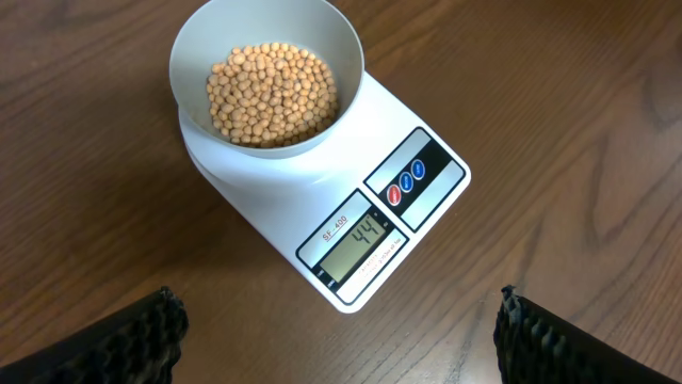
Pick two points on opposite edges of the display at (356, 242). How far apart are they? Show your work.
Real size ~ 5.1 cm
Edges: (329, 273), (377, 221)
Size in pixels = sqrt((377 - 329)**2 + (273 - 221)**2) = 71 px
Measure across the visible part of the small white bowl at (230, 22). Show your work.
Real size ~ 11.7 cm
Edges: (171, 79), (360, 79)
Size in pixels = 360 - 171 = 189 px
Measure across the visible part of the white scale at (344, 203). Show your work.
Real size ~ 15.0 cm
Edges: (254, 226), (388, 92)
Size in pixels = sqrt((388 - 254)**2 + (226 - 92)**2) = 190 px
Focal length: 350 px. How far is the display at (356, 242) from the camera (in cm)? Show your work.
Distance = focal length * real size / size in pixels = 350 * 5.1 / 71 = 25.1 cm
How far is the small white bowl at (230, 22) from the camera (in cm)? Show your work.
Distance = focal length * real size / size in pixels = 350 * 11.7 / 189 = 21.7 cm
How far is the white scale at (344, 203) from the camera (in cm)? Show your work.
Distance = focal length * real size / size in pixels = 350 * 15.0 / 190 = 27.6 cm
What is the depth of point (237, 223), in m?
0.268
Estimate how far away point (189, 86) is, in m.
0.220
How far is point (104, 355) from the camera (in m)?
0.069
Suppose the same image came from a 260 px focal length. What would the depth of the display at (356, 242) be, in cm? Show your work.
Distance = focal length * real size / size in pixels = 260 * 5.1 / 71 = 18.7 cm
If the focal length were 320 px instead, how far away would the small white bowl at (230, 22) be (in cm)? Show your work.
Distance = focal length * real size / size in pixels = 320 * 11.7 / 189 = 19.8 cm
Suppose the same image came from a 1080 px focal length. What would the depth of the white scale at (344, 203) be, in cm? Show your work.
Distance = focal length * real size / size in pixels = 1080 * 15.0 / 190 = 85.3 cm
